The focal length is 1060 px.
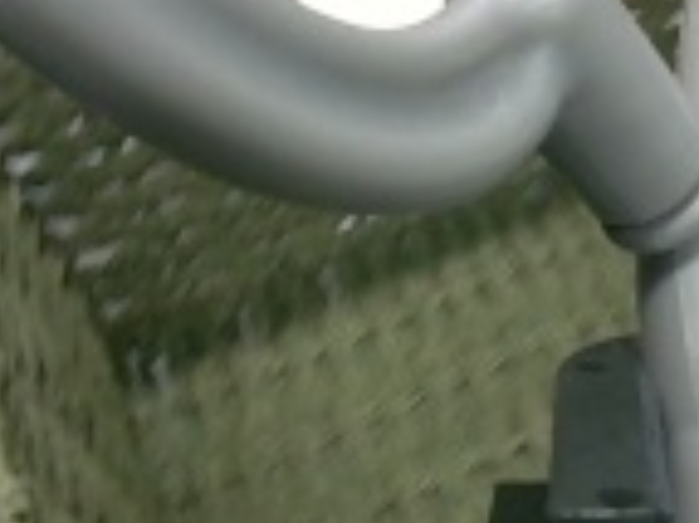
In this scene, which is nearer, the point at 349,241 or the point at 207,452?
the point at 207,452

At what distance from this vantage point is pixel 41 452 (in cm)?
20.4

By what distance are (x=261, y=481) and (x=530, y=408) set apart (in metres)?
0.075

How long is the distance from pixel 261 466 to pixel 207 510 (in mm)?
18

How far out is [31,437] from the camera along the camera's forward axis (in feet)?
0.661

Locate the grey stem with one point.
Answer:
[315, 80]

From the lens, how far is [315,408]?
1.010ft

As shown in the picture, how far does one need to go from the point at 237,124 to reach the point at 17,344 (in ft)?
0.540

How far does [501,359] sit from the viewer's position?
30.3 centimetres

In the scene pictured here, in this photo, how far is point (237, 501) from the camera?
11.66 inches

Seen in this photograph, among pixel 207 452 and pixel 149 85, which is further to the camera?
pixel 207 452

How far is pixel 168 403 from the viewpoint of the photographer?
31.9cm

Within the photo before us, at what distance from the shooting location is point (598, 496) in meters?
0.077

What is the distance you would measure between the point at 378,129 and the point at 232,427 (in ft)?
0.811

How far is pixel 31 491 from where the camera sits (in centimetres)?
18.7

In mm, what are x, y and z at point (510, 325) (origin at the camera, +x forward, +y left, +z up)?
(309, -47, -18)

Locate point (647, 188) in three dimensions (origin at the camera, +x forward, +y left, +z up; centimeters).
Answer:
(9.0, -2.6, 0.7)

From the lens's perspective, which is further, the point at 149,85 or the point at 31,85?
the point at 31,85
